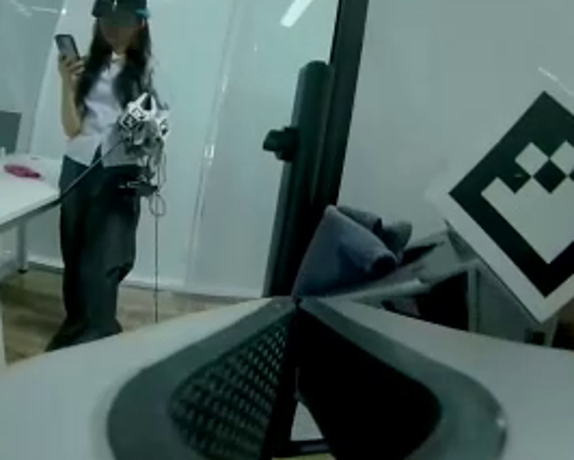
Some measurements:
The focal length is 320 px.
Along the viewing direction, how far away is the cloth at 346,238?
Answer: It's 18.4 cm away.
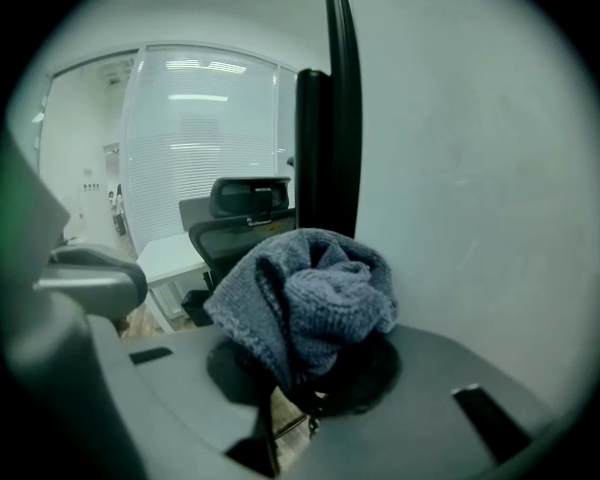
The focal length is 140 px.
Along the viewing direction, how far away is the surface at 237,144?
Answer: It's 103.9 cm away.
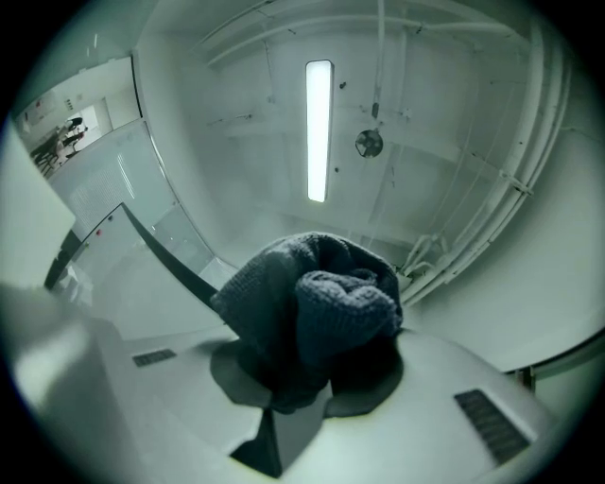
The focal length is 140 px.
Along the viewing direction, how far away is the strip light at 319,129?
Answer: It's 91.9 cm away.
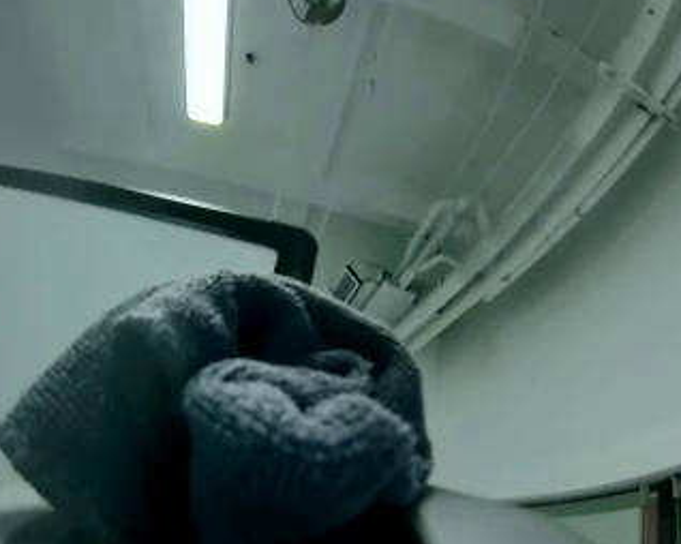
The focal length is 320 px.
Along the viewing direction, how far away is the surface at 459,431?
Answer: It's 201.5 cm away.
